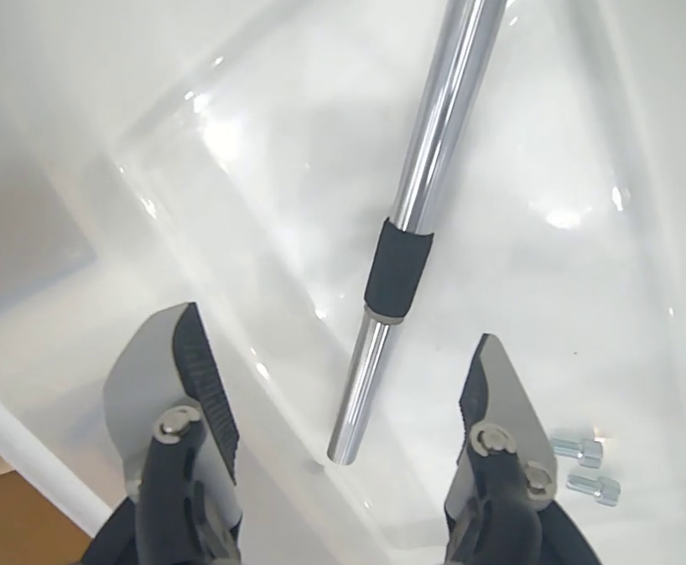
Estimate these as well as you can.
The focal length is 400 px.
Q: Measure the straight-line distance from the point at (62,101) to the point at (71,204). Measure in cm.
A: 3.8 centimeters
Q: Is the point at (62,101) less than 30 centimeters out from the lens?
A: yes
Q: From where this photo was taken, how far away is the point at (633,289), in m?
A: 0.145 meters
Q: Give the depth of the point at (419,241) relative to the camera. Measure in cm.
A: 13.7 centimeters
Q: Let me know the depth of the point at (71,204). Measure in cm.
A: 16.1 centimeters
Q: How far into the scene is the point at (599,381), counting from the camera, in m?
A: 0.161 meters
